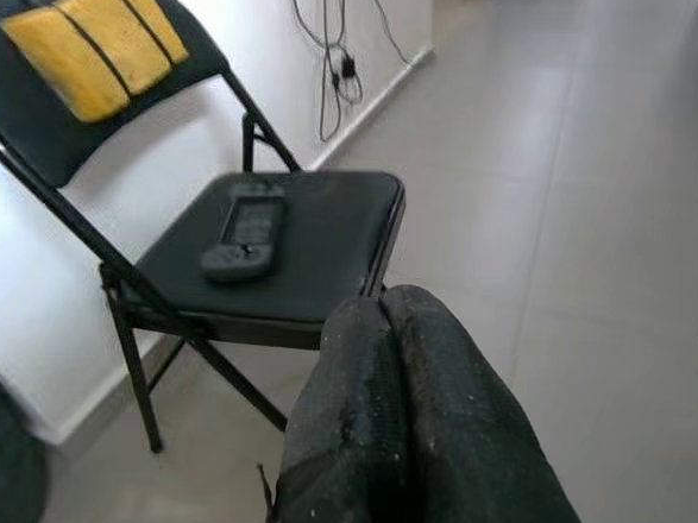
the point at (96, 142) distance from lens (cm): 59.6
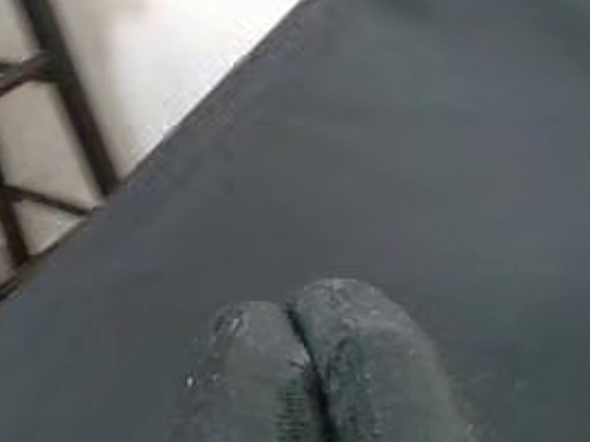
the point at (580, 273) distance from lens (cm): 25.3
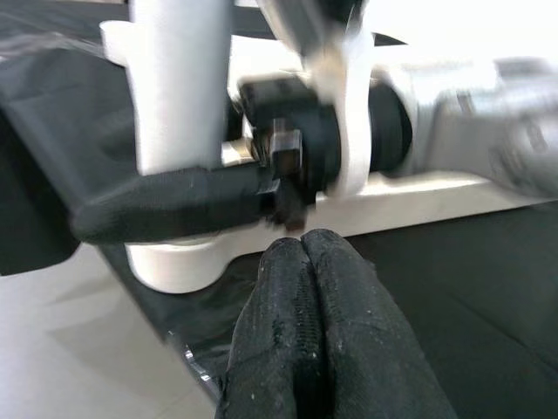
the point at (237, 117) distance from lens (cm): 16.3
